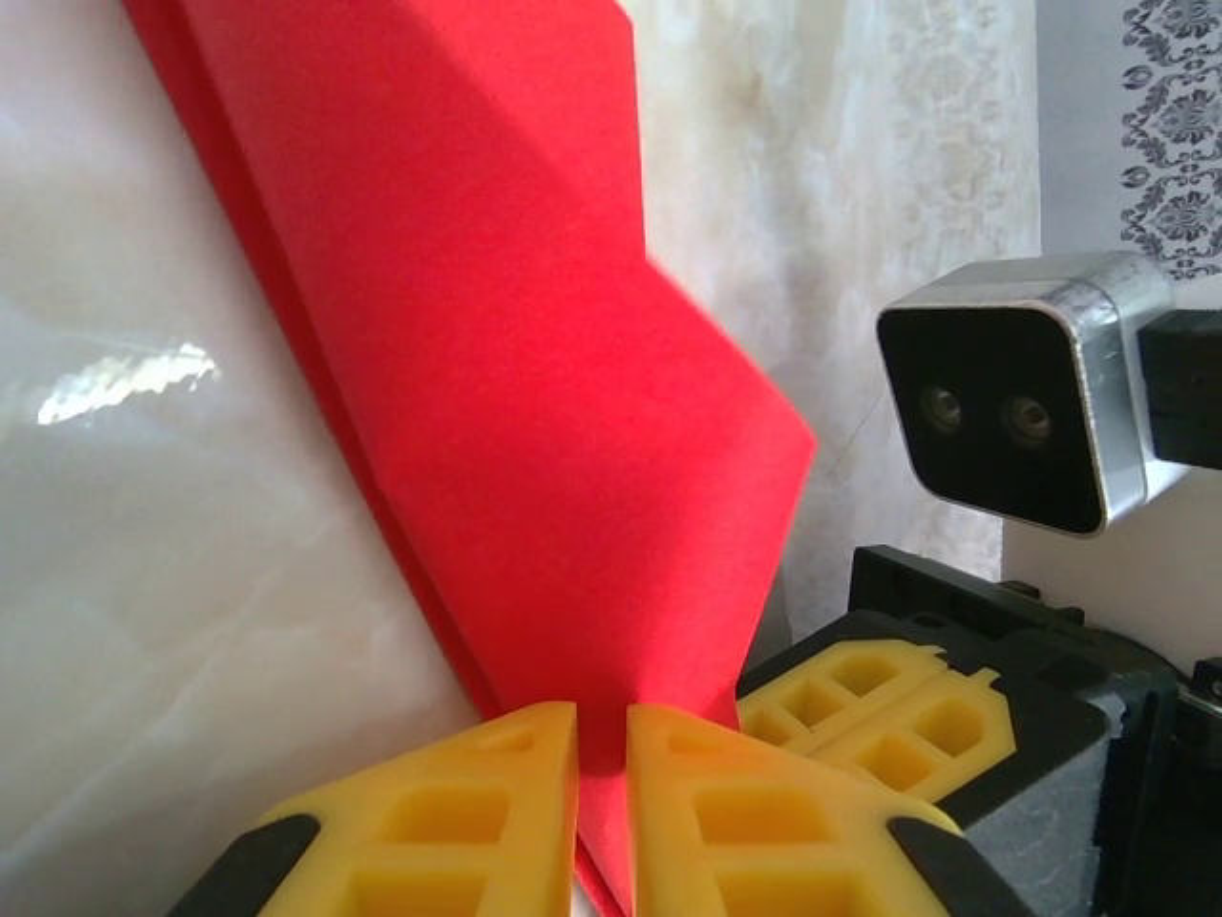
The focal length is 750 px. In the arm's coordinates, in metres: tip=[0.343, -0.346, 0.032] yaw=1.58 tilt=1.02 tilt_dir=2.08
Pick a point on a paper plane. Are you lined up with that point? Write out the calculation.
Paper plane: pixel (516, 363)
Spot straight below the gripper: (601, 738)
Error right in the picture ~ -0.017 m
Error up in the picture ~ 0.045 m
Picture right, in the arm's axes = (cos(yaw), sin(yaw)) = (cos(1.58), sin(1.58)) = (-0.009, 1.000)
Picture up, in the arm's axes = (-sin(yaw), cos(yaw)) = (-1.000, -0.009)
Move = error right * picture right + error up * picture up = -0.017 * (-0.009, 1.000) + 0.045 * (-1.000, -0.009) = (-0.045, -0.017) m
New position = tip + move = (0.343, -0.346) + (-0.045, -0.017) = (0.298, -0.363) m
Length of the move = sqrt((-0.045)**2 + (-0.017)**2) = 0.048 m
Lined up (within 0.02 m)? 0.048 >= 0.02, so no
